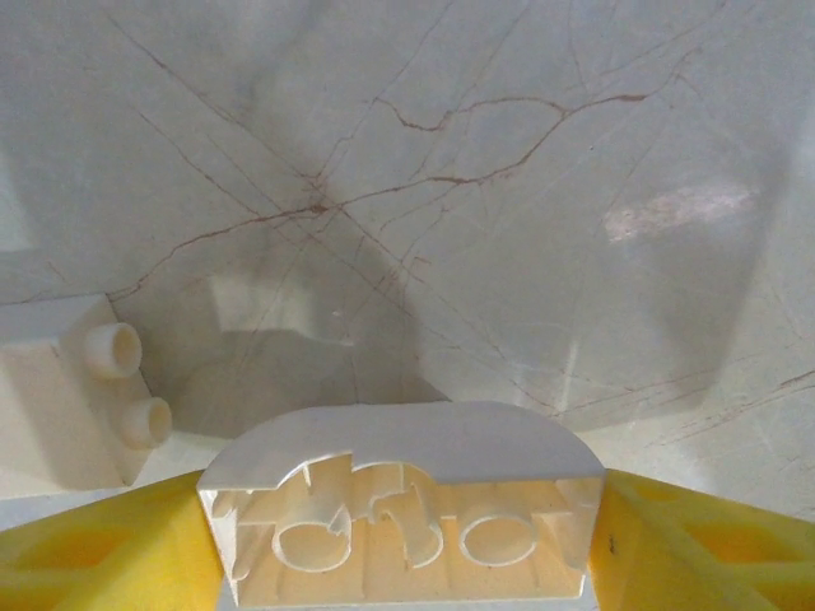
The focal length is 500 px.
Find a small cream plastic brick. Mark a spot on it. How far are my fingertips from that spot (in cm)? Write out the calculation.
Where the fingertips would meet: at (404, 496), depth ≈ 9.3 cm
Small cream plastic brick: at (428, 502), depth ≈ 8.1 cm
Forward = object depth - fingertip depth = 8.1 - 9.3 = -1.2 cm
Right of the fingertips ≈ 0.4 cm
Down from the fingertips ≈ -0.3 cm
Straight-line distance = √(forward² + right² + down²) = √((-1.2)² + 0.4² + (-0.3)²) = 1.3 cm
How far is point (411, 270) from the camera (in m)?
0.09
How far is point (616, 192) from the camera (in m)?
0.08
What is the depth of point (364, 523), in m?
0.09
